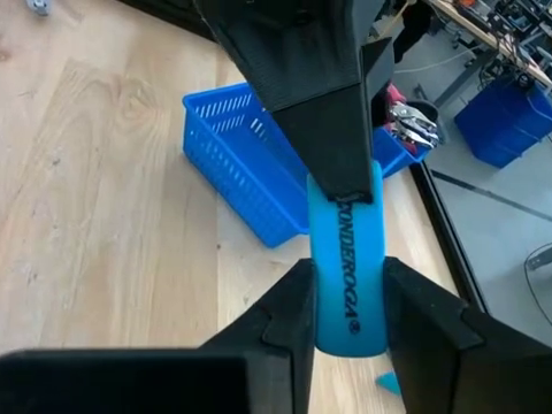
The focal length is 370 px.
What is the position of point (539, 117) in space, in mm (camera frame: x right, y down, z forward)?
(2025, -686, 2642)

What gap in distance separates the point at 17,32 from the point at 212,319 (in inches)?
12.00

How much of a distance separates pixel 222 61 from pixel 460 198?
240.3 cm

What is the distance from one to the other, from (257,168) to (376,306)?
0.306 metres

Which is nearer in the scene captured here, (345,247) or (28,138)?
(345,247)

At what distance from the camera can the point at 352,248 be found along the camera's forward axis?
0.100 metres

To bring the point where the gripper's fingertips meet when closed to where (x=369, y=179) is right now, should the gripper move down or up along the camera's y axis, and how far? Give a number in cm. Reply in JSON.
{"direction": "up", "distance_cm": 2.7}

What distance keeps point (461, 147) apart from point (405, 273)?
10.893 feet

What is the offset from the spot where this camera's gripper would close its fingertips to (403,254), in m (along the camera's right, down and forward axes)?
(0.128, 0.037, 0.315)

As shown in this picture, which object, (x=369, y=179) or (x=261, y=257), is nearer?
(x=369, y=179)

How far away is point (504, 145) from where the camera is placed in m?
2.898

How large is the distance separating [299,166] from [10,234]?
0.252 meters

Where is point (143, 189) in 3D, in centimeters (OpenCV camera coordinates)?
(-10.8, -1.5, 31.3)

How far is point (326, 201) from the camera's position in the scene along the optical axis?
0.350ft

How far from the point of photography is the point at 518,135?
280.0 cm

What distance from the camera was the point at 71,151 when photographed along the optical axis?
0.997 feet

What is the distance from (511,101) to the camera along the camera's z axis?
2.739 m

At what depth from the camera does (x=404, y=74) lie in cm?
313.0

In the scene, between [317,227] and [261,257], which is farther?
[261,257]

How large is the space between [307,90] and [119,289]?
21.1 centimetres

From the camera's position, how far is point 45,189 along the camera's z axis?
27.7 centimetres

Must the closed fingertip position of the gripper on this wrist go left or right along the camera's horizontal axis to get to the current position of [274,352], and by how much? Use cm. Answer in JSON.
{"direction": "left", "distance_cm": 2.1}

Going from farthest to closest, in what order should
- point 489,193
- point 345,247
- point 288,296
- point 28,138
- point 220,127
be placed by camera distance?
point 489,193 > point 220,127 > point 28,138 > point 345,247 > point 288,296

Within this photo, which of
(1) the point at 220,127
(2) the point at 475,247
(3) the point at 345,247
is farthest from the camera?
(2) the point at 475,247

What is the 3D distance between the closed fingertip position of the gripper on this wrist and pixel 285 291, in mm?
33

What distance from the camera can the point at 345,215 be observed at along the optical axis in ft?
0.341

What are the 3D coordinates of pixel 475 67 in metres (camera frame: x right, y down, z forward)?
(1.499, -1.052, 2.638)
